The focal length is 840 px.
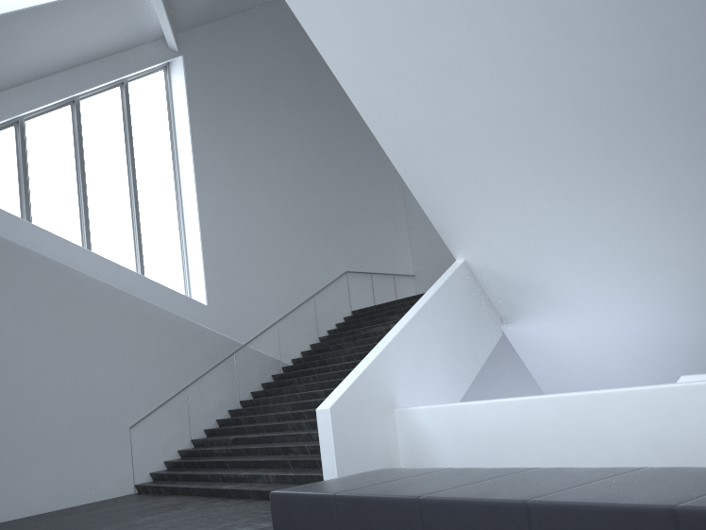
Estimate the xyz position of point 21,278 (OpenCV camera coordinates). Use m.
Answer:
(-5.99, 0.24, 15.44)

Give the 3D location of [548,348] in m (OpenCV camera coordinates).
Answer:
(4.20, 1.78, 17.74)

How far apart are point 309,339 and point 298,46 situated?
814 cm

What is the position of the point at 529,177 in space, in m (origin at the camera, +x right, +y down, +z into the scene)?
(2.72, -1.35, 12.75)

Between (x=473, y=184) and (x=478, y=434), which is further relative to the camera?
(x=473, y=184)

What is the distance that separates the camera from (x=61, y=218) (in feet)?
56.0

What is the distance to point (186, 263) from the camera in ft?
63.2

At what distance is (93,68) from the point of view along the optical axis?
17.6 metres

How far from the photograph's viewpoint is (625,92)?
1006 centimetres

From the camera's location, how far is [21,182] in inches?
647

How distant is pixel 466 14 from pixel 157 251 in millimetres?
10473

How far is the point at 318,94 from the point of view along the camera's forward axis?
23.6 m

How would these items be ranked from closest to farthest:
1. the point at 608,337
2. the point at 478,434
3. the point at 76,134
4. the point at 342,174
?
the point at 478,434 < the point at 608,337 < the point at 76,134 < the point at 342,174

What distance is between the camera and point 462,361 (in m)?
15.5

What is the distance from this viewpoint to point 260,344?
19.9m

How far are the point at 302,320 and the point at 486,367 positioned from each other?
559 centimetres

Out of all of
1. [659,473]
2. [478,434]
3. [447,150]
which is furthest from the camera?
[447,150]

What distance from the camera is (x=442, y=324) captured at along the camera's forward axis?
15.0 metres

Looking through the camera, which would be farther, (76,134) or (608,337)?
(76,134)

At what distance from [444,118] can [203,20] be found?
31.6 ft

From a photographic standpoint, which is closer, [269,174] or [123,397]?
[123,397]

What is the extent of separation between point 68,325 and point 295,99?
951 centimetres

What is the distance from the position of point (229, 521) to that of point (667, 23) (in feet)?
26.0
